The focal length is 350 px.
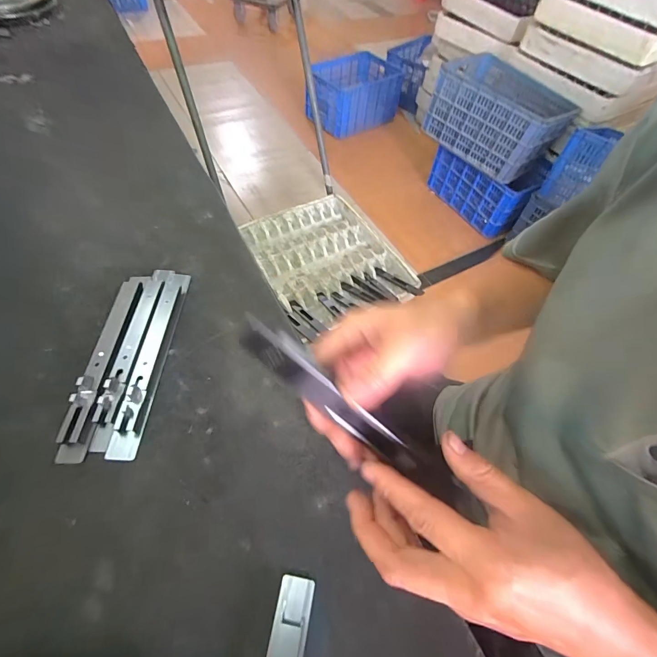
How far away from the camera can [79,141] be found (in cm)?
56.6

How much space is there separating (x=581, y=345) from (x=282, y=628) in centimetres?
29.8

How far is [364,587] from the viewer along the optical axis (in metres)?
0.29

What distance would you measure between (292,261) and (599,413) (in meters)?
1.03

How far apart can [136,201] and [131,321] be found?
21.2 cm

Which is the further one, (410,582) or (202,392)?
(202,392)

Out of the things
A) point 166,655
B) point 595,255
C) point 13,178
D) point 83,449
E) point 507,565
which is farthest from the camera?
point 13,178

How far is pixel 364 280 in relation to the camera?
44.37 inches

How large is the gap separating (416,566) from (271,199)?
1543 mm

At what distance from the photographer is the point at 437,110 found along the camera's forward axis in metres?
1.36

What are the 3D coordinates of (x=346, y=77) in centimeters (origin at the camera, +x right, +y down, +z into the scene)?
(9.9, -137.0, 186.0)

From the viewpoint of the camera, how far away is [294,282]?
3.810 ft

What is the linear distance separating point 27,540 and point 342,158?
176.3 centimetres

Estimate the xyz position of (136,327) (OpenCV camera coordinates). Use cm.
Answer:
(-21.1, -0.2, 38.7)

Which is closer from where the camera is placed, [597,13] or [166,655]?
[166,655]

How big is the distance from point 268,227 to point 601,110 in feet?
4.19

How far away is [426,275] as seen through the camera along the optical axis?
1399 millimetres

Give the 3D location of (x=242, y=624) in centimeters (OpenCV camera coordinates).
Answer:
(-6.6, 22.5, 27.7)

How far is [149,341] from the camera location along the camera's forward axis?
15.02 inches

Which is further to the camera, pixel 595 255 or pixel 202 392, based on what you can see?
pixel 202 392

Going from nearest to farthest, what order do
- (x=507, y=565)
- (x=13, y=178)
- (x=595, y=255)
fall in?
1. (x=507, y=565)
2. (x=595, y=255)
3. (x=13, y=178)

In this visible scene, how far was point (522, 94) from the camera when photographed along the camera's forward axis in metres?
1.35

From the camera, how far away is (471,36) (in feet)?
4.94
